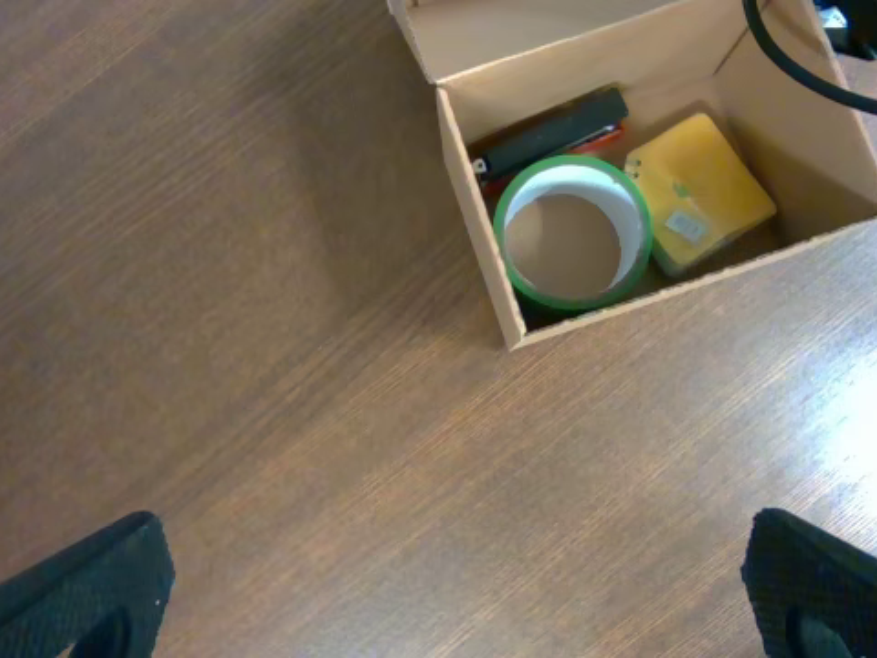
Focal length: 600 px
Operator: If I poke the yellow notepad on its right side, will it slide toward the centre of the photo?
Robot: yes
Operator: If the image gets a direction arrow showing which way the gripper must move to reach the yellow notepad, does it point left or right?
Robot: right
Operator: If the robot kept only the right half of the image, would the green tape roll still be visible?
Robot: yes
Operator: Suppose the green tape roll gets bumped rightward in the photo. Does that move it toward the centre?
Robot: no
